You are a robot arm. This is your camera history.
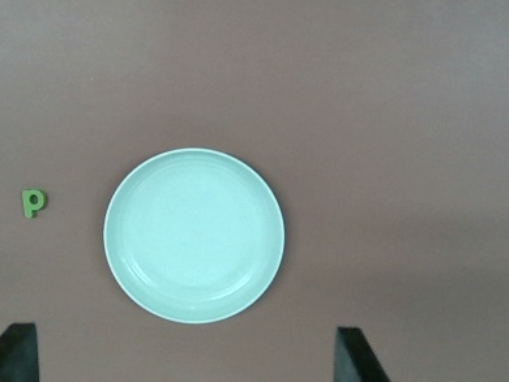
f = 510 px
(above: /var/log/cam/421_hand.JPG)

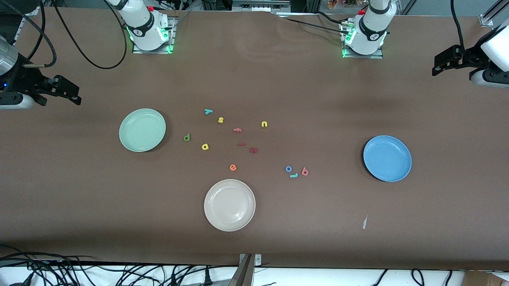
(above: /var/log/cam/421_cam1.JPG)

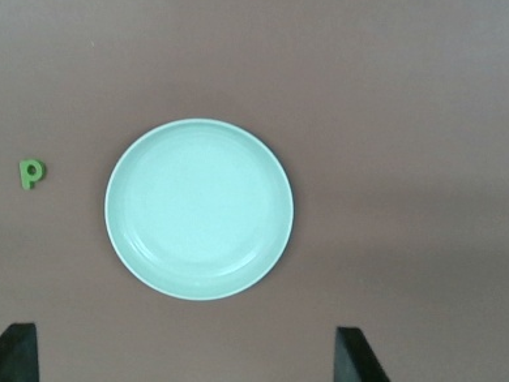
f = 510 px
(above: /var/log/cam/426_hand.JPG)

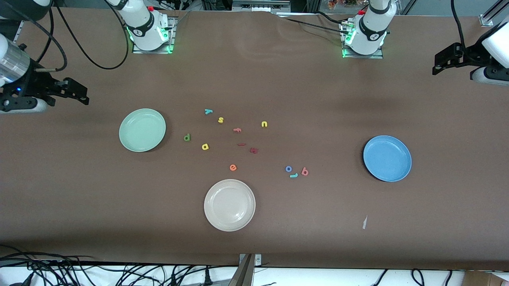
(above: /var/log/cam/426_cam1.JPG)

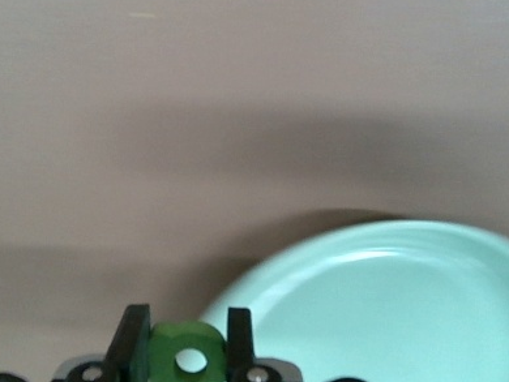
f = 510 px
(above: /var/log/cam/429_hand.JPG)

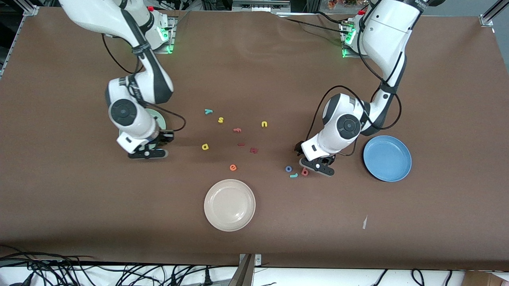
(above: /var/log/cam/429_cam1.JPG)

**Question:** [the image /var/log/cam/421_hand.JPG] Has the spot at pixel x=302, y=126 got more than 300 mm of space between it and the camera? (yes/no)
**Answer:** yes

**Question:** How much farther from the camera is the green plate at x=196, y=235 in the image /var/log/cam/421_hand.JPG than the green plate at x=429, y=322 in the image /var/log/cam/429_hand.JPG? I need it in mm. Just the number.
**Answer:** 325

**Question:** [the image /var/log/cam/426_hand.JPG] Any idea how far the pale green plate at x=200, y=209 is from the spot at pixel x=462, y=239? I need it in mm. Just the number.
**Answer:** 292

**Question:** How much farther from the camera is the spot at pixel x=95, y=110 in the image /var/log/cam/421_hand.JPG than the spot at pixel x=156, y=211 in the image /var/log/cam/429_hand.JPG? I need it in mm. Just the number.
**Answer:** 330

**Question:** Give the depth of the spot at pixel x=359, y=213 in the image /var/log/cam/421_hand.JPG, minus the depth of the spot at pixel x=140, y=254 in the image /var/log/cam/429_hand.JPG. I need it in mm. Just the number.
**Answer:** 356

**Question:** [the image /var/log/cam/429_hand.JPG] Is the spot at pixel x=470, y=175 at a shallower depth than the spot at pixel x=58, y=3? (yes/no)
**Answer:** no

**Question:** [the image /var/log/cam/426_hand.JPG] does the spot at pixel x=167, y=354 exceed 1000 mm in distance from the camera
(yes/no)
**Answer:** no

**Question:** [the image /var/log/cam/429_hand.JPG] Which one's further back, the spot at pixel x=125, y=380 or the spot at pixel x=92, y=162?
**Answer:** spot at pixel x=92, y=162

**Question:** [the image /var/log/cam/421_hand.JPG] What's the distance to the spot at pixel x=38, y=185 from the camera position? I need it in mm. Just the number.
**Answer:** 566

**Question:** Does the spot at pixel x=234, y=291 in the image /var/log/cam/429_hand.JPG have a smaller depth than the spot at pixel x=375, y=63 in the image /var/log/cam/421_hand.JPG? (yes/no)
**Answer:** yes

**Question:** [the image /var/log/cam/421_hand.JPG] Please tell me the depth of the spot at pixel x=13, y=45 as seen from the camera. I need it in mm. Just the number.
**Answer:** 536

